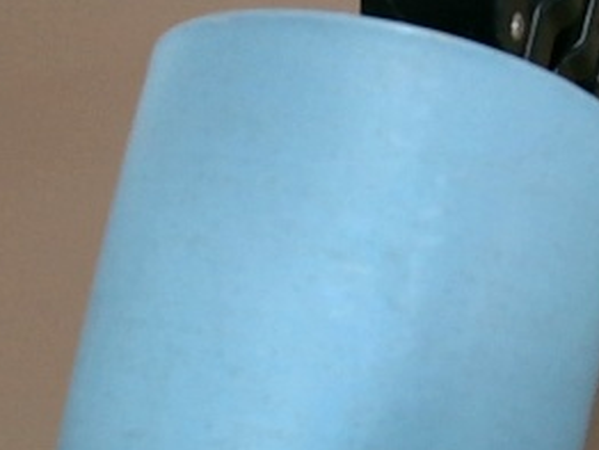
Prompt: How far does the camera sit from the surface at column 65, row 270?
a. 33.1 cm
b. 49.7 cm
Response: b

